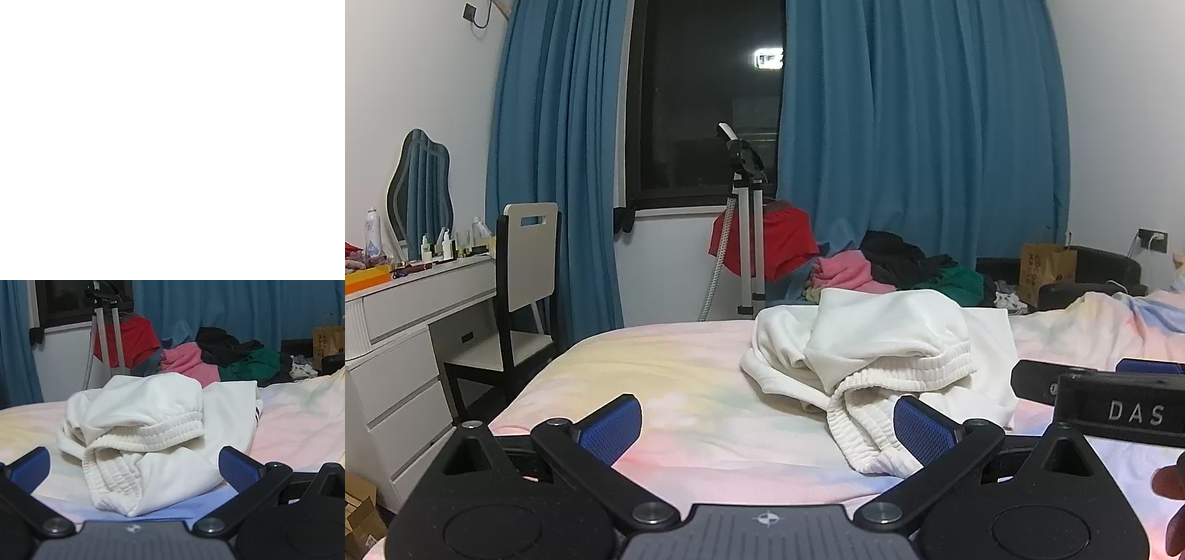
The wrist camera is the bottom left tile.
What's the z-distance of the white garment at (141, 429) from the camera?
Answer: Approximately 0.38 metres.
which of the bed at (326, 436) and the surface at (140, 311) does the camera see from farther away
Answer: The surface at (140, 311) is further.
Which is further off, the surface at (135, 464) or the surface at (229, 337)?
Answer: Looks like the surface at (229, 337).
